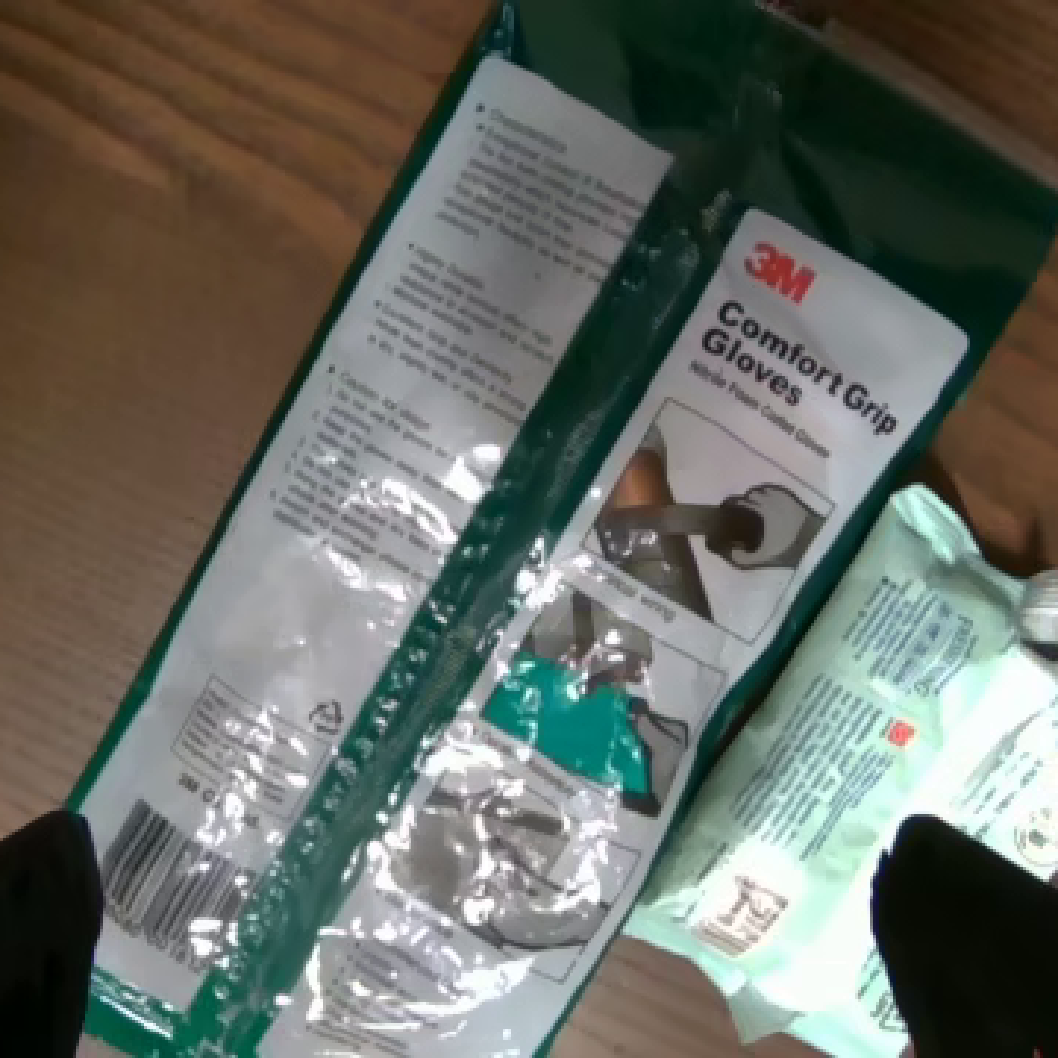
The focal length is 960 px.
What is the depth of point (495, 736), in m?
0.23
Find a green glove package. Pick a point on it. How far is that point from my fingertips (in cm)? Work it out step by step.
Where the fingertips would meet: at (470, 868), depth ≈ 9.5 cm
Green glove package: at (692, 274), depth ≈ 21.1 cm
Forward = object depth − fingertip depth = 21.1 − 9.5 = 11.6 cm
Right of the fingertips ≈ 4.8 cm
Down from the fingertips ≈ -9.0 cm
Total distance = √(forward² + right² + down²) = √(11.6² + 4.8² + (-9.0)²) = 15.4 cm
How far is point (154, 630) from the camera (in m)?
0.24
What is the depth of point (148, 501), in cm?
23.9
